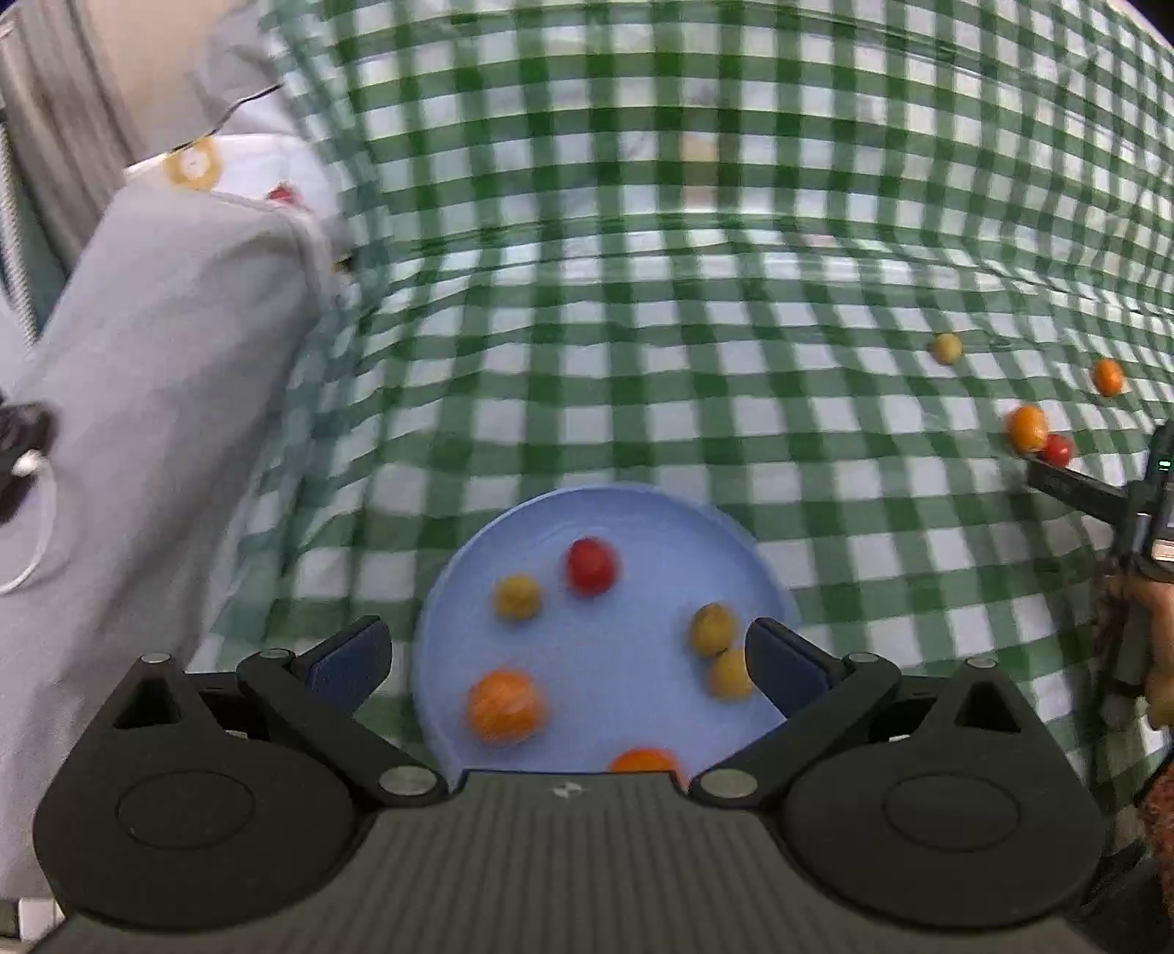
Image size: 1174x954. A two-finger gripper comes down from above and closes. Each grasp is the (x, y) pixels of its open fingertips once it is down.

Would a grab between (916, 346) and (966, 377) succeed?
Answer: No

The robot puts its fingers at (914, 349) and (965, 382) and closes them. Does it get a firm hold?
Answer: No

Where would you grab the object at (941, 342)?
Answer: [[927, 340], [963, 362]]

